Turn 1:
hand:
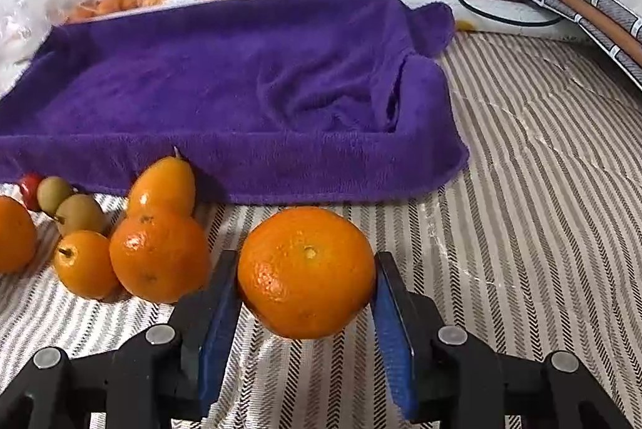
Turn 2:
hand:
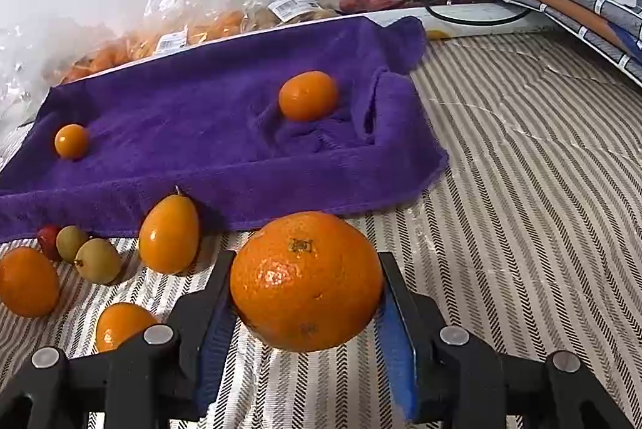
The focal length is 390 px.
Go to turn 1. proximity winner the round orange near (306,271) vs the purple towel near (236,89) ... the round orange
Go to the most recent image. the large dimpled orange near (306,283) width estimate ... 39mm
